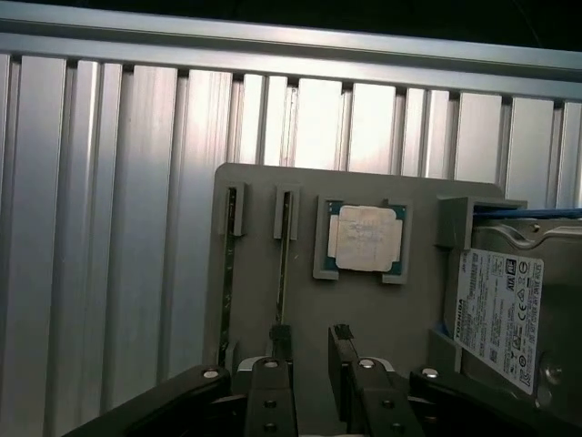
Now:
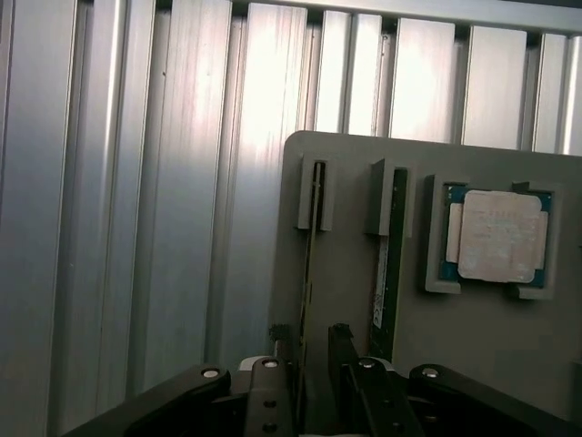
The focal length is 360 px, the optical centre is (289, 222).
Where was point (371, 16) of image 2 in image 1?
[279, 77]
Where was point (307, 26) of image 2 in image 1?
[234, 84]
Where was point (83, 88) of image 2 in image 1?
[70, 131]
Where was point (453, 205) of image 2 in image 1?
[332, 216]
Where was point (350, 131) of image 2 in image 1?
[265, 158]
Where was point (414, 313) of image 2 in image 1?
[309, 294]
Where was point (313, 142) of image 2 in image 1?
[234, 170]
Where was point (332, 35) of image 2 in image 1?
[251, 90]
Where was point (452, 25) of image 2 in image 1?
[340, 82]
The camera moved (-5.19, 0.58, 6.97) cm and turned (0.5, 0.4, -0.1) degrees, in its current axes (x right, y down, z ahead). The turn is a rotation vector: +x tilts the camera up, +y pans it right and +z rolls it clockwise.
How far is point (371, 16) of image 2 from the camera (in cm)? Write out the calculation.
In image 1: (279, 77)
Lens distortion: small
Without the rotation = (279, 77) rotated by (-0.5, -0.4, 0.1) degrees = (277, 81)
Disparity in x = 277 - 371 = -94 px
Pixels from centre = 277 - 289 = -12 px
Depth = (focal length * move right - pixels from centre * move ahead) / disparity = (360 * (-5.19) - (-12) * 6.97) / (-94) = (-1868.4 - (-83.64)) / (-94) = -1784.76 / (-94) = 19.0 cm
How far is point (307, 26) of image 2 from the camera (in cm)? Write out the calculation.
In image 1: (234, 84)
Lens distortion: small
Without the rotation = (234, 84) rotated by (-0.5, -0.4, 0.1) degrees = (232, 87)
Disparity in x = 232 - 307 = -75 px
Pixels from centre = 232 - 289 = -57 px
Depth = (focal length * move right - pixels from centre * move ahead) / disparity = (360 * (-5.19) - (-57) * 6.97) / (-75) = (-1868.4 - (-397.29)) / (-75) = -1471.11 / (-75) = 19.6 cm
